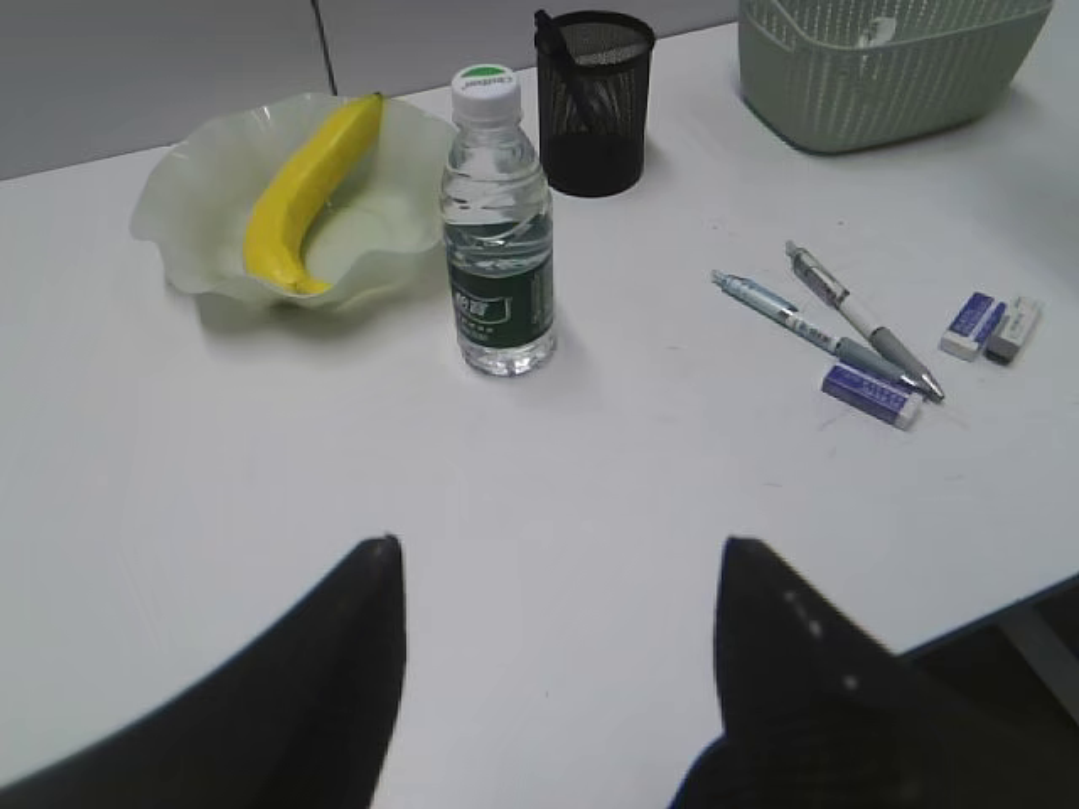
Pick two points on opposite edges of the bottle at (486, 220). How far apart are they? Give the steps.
Physical size ≈ 5.3 cm
Edge pixels: (444, 223), (550, 216)
Size in pixels = √((550 − 444)² + (223 − 216)²) = 106 px
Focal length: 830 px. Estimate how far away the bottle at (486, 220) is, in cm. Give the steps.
Depth = focal length × physical size ÷ size in pixels = 830 × 5.3 ÷ 106 = 41.5 cm
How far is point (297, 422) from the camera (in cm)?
46.6
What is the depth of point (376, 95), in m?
0.596
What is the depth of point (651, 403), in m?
0.468
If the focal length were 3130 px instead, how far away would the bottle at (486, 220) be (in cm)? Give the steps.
Depth = focal length × physical size ÷ size in pixels = 3130 × 5.3 ÷ 106 = 156.5 cm
